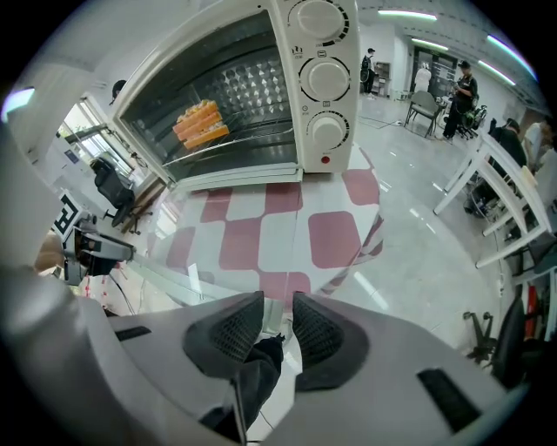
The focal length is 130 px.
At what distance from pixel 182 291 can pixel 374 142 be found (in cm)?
235.1

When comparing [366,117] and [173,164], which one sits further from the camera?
[366,117]

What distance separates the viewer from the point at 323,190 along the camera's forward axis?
0.215m

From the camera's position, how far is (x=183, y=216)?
0.832 feet

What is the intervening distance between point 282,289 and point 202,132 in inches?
12.06

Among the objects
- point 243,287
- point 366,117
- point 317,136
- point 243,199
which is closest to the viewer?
point 317,136

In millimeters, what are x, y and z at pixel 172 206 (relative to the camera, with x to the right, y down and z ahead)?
(-275, -53, 284)

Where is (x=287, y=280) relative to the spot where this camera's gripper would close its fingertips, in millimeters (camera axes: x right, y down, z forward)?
(19, 17, 53)

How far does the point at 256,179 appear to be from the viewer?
21.7 cm

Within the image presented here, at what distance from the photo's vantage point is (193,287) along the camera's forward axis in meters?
0.173

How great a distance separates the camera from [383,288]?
654mm

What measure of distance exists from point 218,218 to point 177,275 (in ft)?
0.422

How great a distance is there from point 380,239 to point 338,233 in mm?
203

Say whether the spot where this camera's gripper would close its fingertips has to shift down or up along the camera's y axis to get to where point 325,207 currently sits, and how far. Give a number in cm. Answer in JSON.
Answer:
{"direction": "up", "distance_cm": 8.2}

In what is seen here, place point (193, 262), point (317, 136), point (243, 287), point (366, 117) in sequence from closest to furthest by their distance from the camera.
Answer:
1. point (317, 136)
2. point (243, 287)
3. point (193, 262)
4. point (366, 117)

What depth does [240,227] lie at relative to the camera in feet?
0.686

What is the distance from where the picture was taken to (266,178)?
0.212 metres

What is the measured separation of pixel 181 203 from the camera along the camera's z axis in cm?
27.9

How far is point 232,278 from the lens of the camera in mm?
172

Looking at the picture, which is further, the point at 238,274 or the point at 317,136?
the point at 238,274

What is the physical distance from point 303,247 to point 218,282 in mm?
133

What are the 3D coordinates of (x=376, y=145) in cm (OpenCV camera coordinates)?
(134.5, -112.0, 137.8)

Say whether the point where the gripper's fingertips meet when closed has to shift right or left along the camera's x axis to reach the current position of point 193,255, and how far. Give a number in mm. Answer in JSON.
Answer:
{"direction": "left", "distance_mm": 140}

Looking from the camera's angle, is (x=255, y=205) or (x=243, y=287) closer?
(x=243, y=287)

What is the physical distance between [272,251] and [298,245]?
0.036 m

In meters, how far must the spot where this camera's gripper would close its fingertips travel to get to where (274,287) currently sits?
0.058

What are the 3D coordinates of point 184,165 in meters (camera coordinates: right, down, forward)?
(-0.229, -0.147, 0.260)
